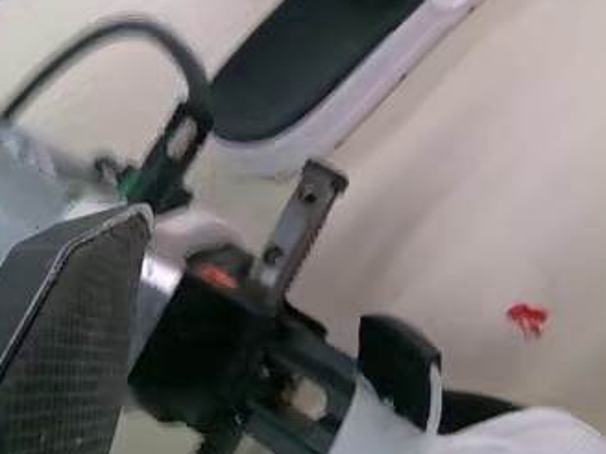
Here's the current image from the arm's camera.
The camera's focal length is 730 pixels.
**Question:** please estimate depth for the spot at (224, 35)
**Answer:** 15.8 in.

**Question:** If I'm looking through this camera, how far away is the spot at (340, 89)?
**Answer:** 12.3 in.

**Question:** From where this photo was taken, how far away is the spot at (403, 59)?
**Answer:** 12.6 in.

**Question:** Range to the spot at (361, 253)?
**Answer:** 10.7 in.

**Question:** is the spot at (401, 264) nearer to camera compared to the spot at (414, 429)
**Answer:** No.

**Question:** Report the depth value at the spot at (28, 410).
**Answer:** 2.7 in.

